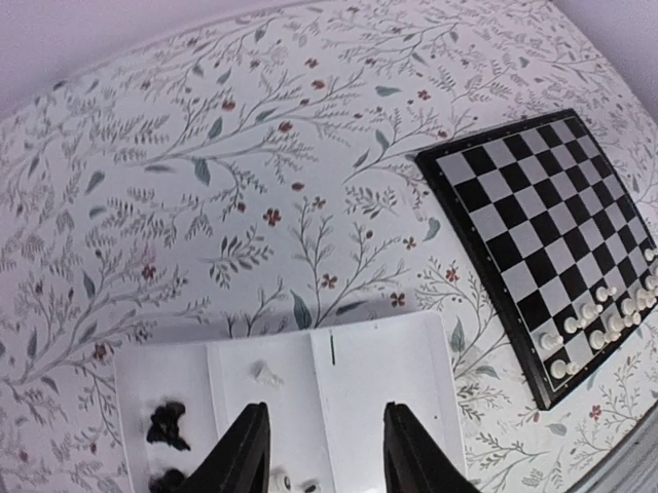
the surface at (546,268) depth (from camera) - 11.8 in.
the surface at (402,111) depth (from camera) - 14.7 in.
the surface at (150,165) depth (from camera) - 13.1 in.
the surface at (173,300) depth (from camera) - 11.3 in.
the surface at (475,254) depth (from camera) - 11.9 in.
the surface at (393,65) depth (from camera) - 15.8 in.
